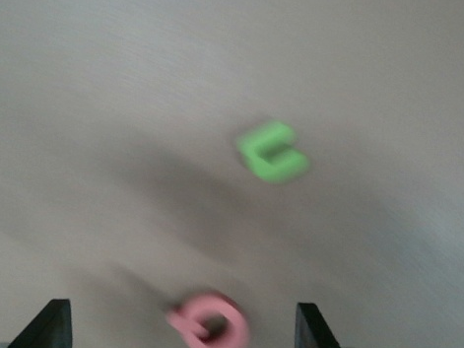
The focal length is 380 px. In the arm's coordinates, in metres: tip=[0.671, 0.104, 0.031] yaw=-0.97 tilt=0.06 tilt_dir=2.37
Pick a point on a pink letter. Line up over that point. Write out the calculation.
Pink letter: at (210, 325)
Where the gripper would land: (192, 288)
Gap right in the picture: about 0.009 m
Gap up in the picture: about -0.021 m
Picture right, in the arm's axes = (cos(yaw), sin(yaw)) = (cos(-0.97), sin(-0.97)) = (0.565, -0.825)
Picture up, in the arm's axes = (-sin(yaw), cos(yaw)) = (0.825, 0.565)
Move = gap right * picture right + gap up * picture up = 0.009 * (0.565, -0.825) + (-0.021) * (0.825, 0.565) = (-0.012, -0.019) m
Goal = tip + move = (0.671, 0.104) + (-0.012, -0.019) = (0.659, 0.085) m
Distance to move = sqrt((-0.012)^2 + (-0.019)^2) = 0.022 m
Lined up before moving (within 0.02 m)? 0.022 >= 0.02, so no
